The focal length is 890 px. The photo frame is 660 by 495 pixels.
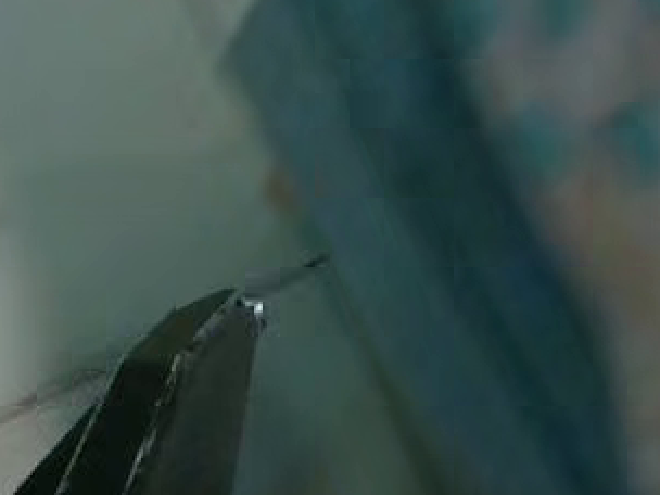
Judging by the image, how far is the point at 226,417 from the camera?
0.331 ft

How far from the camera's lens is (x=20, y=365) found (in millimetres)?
547

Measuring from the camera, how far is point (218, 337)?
0.322 ft

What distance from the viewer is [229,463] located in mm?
102

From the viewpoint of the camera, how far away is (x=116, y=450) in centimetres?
8.1

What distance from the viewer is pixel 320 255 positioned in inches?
23.75

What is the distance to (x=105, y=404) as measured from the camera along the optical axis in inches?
3.42

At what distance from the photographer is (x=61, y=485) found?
0.077 metres
